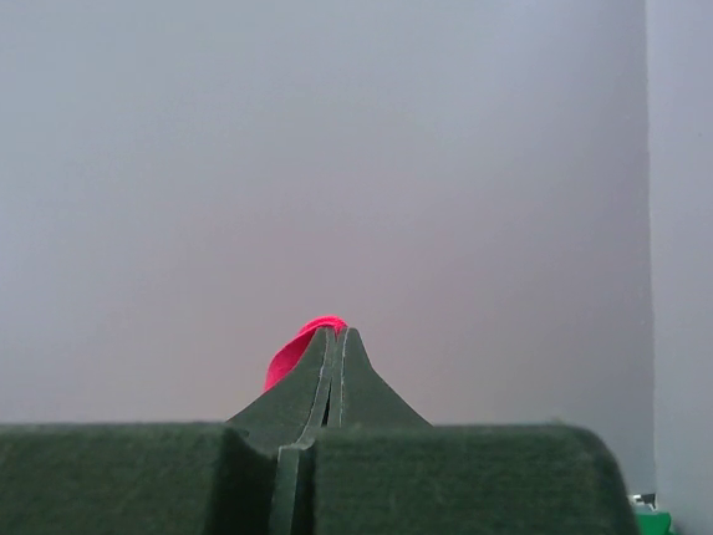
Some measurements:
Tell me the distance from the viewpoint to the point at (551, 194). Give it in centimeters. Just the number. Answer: 64.2
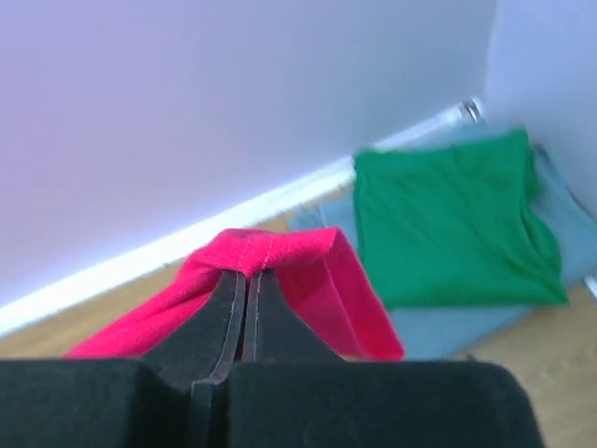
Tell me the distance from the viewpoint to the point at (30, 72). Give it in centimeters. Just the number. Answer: 39.0
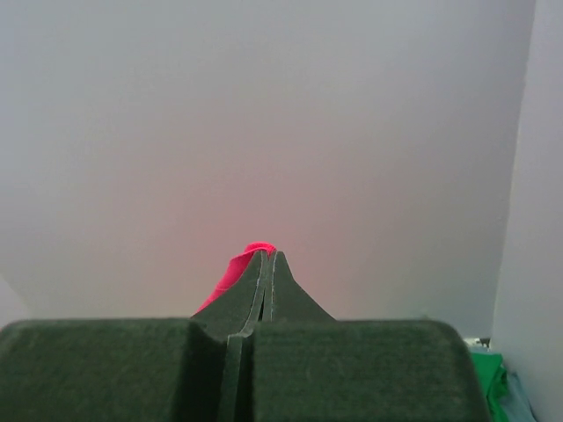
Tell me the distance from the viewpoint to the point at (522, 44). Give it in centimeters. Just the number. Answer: 51.5
